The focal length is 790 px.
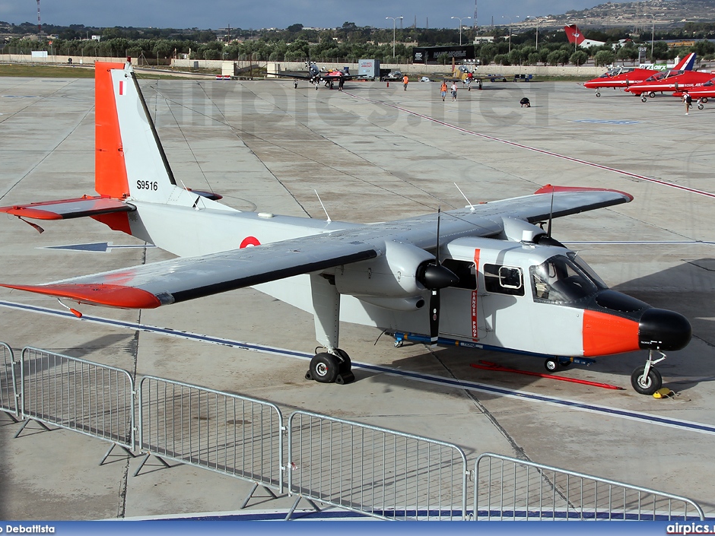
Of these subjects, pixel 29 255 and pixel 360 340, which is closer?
pixel 360 340

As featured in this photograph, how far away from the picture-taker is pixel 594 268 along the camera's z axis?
21.9 metres

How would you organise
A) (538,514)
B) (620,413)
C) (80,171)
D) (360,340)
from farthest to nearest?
(80,171) → (360,340) → (620,413) → (538,514)

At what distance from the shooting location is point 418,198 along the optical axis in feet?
104

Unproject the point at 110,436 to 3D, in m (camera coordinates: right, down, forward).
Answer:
(-3.65, 2.48, 11.65)

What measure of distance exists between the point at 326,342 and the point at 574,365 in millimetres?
4830

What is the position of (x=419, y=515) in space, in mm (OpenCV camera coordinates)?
(776, 3104, 9926)

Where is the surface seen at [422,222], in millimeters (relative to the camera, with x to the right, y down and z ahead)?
(1318, -926, 16083)

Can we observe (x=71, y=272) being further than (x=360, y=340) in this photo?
Yes

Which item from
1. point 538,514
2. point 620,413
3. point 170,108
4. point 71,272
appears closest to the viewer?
point 538,514

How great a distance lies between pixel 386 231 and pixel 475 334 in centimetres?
253

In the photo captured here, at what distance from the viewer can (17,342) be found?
16.0m

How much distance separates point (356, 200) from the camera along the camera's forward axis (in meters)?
31.1

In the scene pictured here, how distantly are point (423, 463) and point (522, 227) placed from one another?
658cm

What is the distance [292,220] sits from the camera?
1656 centimetres

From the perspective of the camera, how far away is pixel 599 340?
44.1ft

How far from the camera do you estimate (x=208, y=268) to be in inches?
485

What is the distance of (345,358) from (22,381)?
5501 mm

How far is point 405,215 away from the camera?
2854 cm

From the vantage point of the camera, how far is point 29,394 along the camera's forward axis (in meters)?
13.4

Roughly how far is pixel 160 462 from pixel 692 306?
43.7 feet

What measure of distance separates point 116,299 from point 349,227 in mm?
6495
